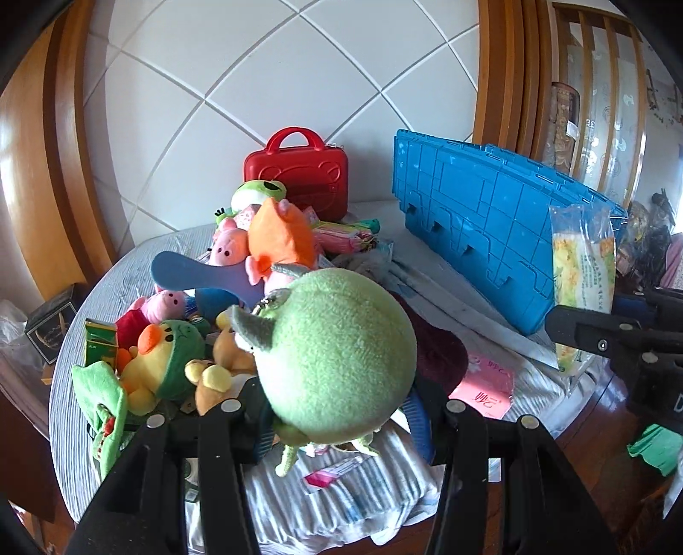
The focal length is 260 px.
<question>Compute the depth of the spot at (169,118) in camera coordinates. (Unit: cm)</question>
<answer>~55.7 cm</answer>
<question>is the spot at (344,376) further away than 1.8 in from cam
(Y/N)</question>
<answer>Y</answer>
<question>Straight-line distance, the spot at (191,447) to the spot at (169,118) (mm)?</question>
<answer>~912 mm</answer>
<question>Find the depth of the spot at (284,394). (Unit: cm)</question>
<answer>~7.1 cm</answer>
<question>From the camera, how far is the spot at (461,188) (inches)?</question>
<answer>~18.4 in</answer>
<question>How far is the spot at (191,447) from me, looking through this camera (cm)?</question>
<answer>~6.1 cm</answer>
